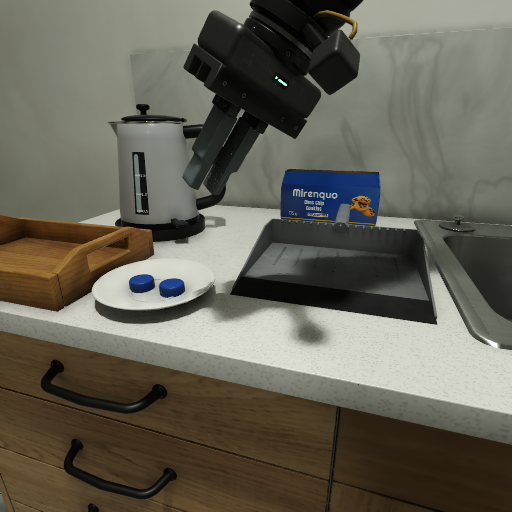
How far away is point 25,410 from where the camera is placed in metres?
0.53

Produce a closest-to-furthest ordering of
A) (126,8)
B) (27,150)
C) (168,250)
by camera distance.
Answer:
(168,250), (126,8), (27,150)

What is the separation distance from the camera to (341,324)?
366mm

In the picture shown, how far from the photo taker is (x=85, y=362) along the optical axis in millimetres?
442

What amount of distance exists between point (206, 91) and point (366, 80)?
15.05 inches

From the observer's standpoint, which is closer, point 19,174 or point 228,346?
point 228,346

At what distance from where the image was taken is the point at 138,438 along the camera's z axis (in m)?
0.46

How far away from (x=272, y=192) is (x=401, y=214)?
321mm

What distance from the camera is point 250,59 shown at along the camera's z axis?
0.25 m

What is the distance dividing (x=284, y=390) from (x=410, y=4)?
779 mm

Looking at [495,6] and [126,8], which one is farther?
[126,8]

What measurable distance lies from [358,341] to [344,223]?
0.27m

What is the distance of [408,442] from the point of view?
0.34 m

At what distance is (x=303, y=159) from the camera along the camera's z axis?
2.718 ft

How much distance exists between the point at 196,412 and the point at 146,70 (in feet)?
2.75

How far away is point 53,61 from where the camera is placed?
947 millimetres

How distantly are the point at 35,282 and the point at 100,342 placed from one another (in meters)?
0.11

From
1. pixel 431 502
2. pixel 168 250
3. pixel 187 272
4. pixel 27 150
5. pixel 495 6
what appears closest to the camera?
pixel 431 502

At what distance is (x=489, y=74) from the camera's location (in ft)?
2.19

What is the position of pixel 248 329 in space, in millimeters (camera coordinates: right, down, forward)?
(-8, 78, 357)

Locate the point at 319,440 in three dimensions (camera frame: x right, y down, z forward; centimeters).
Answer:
(7.0, 20.2, 36.8)

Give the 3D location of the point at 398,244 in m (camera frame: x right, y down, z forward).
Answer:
(0.236, -0.019, 0.556)

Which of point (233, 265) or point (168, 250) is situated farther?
point (168, 250)
